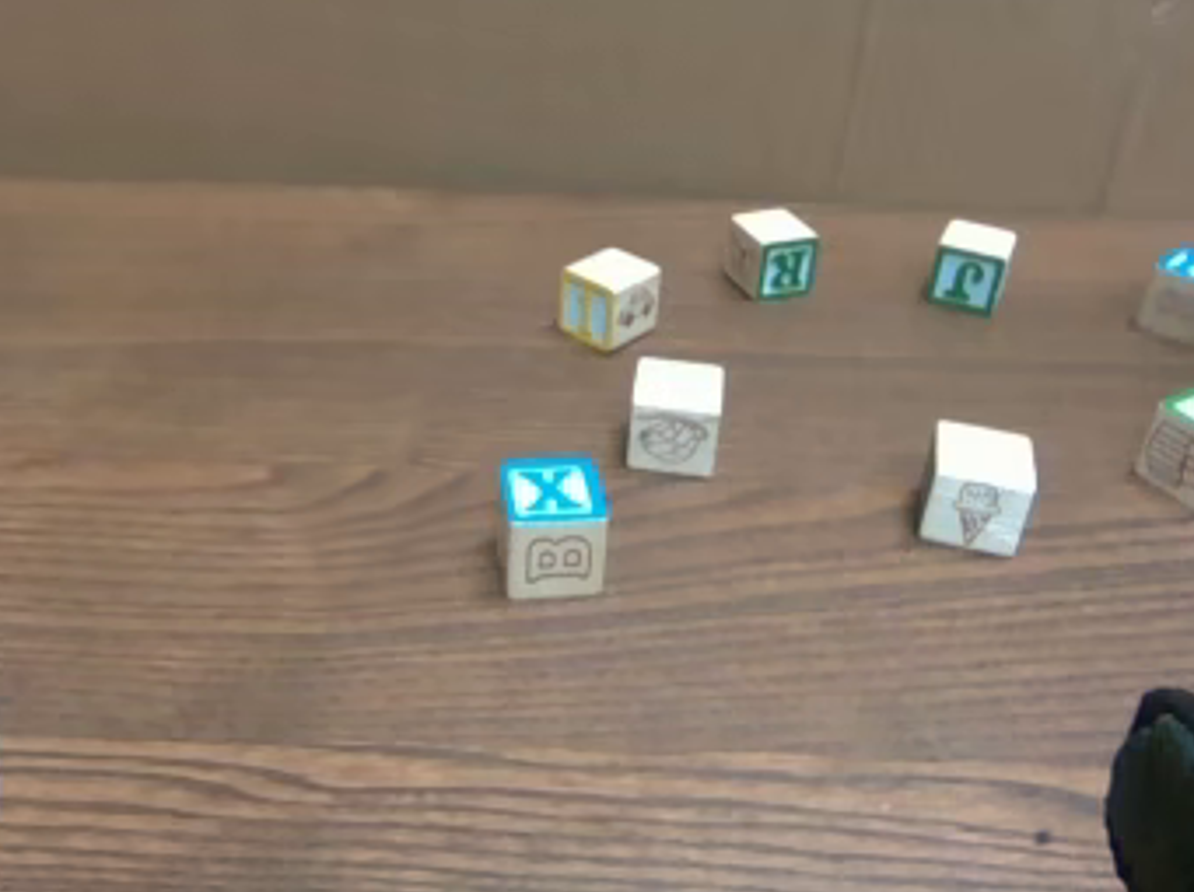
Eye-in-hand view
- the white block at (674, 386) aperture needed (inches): 1.2
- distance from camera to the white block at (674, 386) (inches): 15.7
